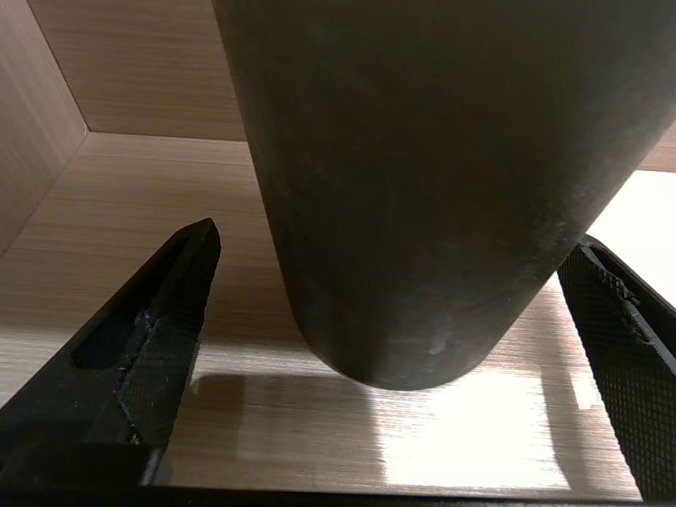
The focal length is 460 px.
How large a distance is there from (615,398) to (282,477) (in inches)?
2.72

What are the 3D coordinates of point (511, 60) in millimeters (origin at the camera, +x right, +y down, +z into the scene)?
(15, -17, 40)

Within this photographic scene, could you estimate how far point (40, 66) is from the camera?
0.475ft

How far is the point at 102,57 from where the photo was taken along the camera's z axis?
15.0 cm

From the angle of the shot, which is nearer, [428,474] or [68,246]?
[428,474]

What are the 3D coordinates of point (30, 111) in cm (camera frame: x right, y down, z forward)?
(-9.4, -4.3, 14.2)

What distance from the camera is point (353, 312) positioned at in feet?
0.273

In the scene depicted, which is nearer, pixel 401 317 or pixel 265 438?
pixel 401 317

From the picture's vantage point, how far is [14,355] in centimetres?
11.4

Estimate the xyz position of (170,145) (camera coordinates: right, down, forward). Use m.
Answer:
(-0.061, -0.039, 0.169)

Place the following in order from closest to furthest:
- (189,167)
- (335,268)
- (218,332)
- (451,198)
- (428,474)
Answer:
1. (451,198)
2. (335,268)
3. (428,474)
4. (218,332)
5. (189,167)

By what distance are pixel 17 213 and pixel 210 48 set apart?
0.252ft

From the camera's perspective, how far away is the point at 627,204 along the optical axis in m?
0.152

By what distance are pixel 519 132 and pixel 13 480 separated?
2.72 inches

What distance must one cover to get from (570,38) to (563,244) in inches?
1.51

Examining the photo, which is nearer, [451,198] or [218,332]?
[451,198]

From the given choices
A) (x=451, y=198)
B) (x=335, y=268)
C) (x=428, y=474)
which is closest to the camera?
(x=451, y=198)

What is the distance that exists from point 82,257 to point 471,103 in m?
0.127

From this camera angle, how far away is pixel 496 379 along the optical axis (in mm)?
111

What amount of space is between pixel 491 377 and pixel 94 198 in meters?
0.133

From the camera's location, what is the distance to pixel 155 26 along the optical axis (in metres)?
0.140

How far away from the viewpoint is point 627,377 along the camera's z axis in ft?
0.266

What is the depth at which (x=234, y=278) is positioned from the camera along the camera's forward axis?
0.427ft
